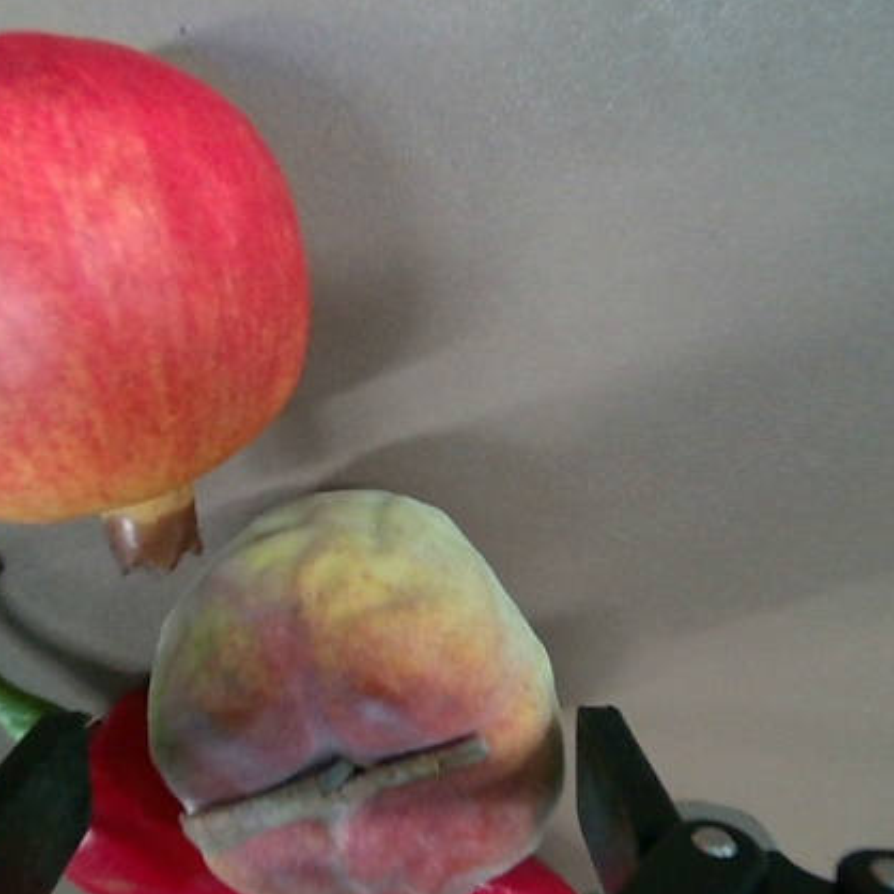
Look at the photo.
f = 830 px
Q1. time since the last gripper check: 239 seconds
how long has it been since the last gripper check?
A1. 239 seconds

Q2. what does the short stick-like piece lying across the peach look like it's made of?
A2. it looks like a bit of woody stem or twig.

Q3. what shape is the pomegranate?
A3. it's round, with a small crown poking out at one end.

Q4. gap between jaw tips and the red chili at pixel 127,830? No need to be exact.
A4. 5 centimetres

Q5. wrist view, how much up or down to line the jaws with the spot at pixel 50,272? No need to be exact.
A5. up: 9 centimetres

Q6. Which side of the fingers is the spot at pixel 50,272 on, and how far over? No need to be exact.
A6. left: 3 centimetres

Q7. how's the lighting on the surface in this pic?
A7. it's fairly soft and a bit dim, with blurry shadows falling across the surface.

